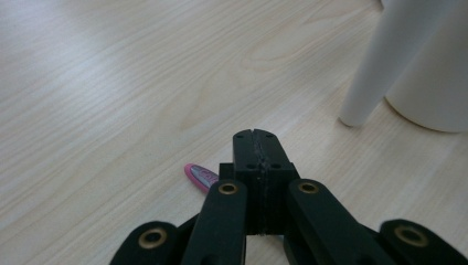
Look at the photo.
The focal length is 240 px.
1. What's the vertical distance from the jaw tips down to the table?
3.8 cm.
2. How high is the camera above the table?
13.6 cm.
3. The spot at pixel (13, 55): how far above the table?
0.0 cm.
